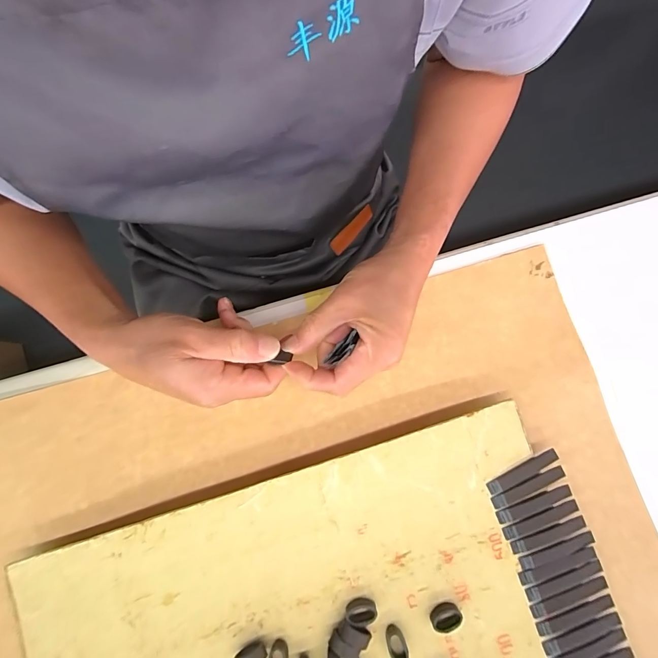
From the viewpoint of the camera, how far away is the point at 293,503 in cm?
27.1

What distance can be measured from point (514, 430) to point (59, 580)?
360mm

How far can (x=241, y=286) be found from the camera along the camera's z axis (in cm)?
44.6

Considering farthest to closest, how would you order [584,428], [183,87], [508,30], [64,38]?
[584,428] → [508,30] → [183,87] → [64,38]

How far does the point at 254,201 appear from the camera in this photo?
29.6 centimetres

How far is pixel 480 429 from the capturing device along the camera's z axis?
28.0 cm

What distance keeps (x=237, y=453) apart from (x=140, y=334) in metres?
0.124

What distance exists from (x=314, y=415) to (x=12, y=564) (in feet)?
0.817

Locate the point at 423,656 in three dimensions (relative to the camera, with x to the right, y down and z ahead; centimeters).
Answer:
(6.7, 23.2, 25.7)

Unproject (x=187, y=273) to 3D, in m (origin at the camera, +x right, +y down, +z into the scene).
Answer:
(-0.173, -0.068, 0.445)

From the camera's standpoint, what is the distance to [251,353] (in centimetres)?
24.9

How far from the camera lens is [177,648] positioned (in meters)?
0.263

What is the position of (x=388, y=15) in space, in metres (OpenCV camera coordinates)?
(0.031, -0.166, 0.193)

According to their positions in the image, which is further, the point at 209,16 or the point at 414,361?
the point at 414,361

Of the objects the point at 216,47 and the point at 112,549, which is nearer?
the point at 216,47

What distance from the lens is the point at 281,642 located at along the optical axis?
0.260 meters

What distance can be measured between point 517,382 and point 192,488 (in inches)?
11.16

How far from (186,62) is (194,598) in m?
0.339

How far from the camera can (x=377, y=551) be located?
10.64 inches

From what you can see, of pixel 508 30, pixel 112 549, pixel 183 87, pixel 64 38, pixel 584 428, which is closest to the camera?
pixel 64 38

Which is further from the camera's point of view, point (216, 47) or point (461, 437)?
point (461, 437)

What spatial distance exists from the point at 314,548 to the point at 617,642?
225mm

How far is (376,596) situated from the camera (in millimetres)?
265
